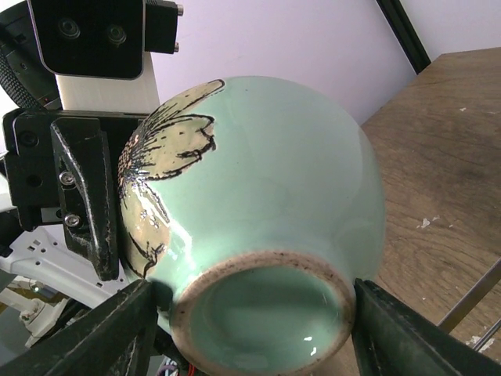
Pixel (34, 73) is 39.8 centimeters above the work surface.
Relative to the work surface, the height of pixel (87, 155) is 33.9 centimeters.
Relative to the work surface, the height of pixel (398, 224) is 0.0 centimeters.
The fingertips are 27.5 centimeters off the work surface.
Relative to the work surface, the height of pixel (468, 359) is 26.9 centimeters.
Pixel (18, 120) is 37.0 centimeters above the work surface.
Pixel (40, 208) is 33.6 centimeters above the work surface.
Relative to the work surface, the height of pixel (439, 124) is 0.0 centimeters.
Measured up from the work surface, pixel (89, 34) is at 37.5 centimeters.
